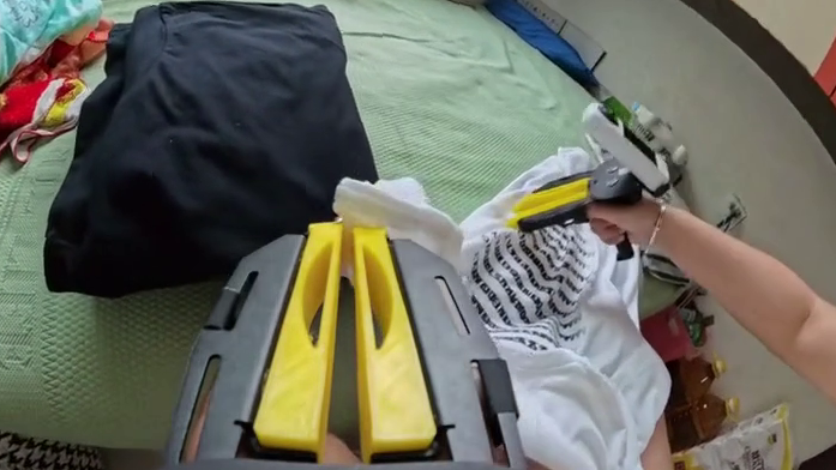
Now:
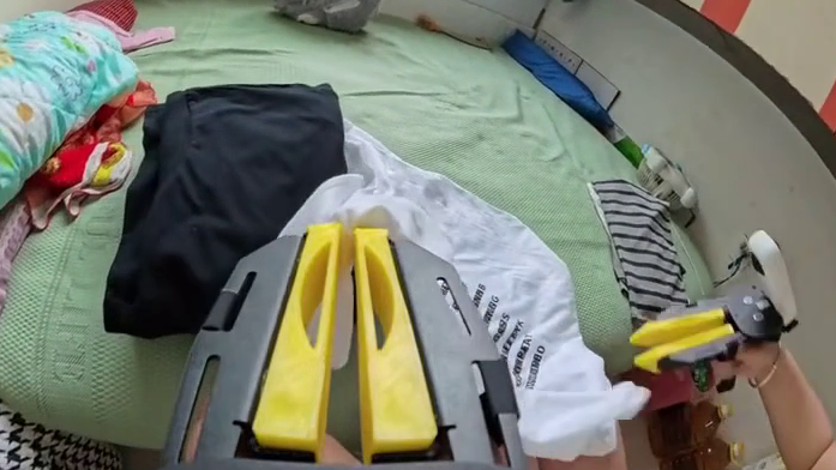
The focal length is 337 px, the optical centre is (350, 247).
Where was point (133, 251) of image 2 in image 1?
[85, 175]
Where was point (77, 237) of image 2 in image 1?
[24, 187]
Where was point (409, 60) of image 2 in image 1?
[393, 9]
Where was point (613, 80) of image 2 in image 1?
[599, 41]
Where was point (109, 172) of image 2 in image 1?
[64, 109]
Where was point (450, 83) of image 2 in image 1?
[438, 32]
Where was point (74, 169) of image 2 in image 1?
[24, 107]
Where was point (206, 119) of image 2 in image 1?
[184, 28]
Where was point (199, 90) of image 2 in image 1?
[175, 4]
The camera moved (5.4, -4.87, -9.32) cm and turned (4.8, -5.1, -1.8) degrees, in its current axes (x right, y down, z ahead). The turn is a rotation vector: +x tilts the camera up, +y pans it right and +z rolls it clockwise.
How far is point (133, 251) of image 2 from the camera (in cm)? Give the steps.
In image 1: (85, 175)
Lens distortion: too large to triangulate
Estimated depth ≈ 32.5 cm
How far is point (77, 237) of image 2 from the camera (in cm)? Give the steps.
In image 1: (24, 187)
Lens distortion: too large to triangulate
Estimated depth ≈ 44.7 cm
